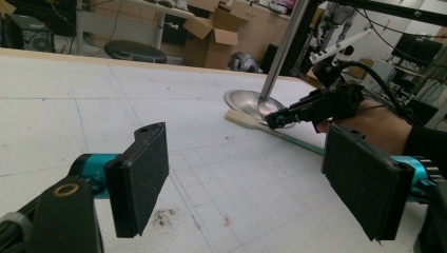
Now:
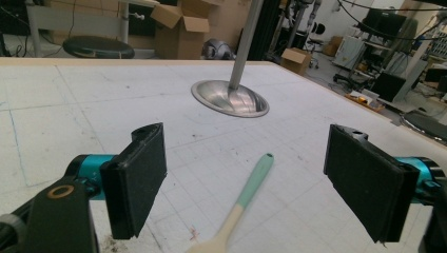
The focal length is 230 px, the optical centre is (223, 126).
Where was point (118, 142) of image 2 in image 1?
hidden
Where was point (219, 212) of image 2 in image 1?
[250, 206]
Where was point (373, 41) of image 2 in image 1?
[405, 66]
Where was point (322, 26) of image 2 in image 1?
[350, 48]
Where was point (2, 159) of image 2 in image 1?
[72, 138]
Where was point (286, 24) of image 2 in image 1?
[313, 43]
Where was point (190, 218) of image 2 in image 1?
[224, 208]
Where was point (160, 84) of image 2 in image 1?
[197, 89]
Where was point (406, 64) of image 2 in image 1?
[439, 93]
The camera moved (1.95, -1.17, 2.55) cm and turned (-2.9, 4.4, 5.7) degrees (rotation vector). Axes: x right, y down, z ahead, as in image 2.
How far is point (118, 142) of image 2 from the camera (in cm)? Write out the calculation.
In image 1: hidden, so can't triangulate
Depth ≈ 25.1 cm
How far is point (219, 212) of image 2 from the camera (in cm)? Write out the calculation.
In image 1: (250, 206)
Lens distortion: small
Corrected for the turn = (250, 206) rotated by (2.9, -4.4, -5.7) degrees = (239, 191)
Shift in y = 191 − 212 = -21 px
Pixels from centre = 191 − 126 = 65 px
Depth = (focal length × move down − pixels from centre × move ahead) ÷ shift = (230 × (-1.17) − 65 × 2.55) ÷ (-21) = (-269.1 − 165.75) ÷ (-21) = -434.85 ÷ (-21) = 20.7 cm
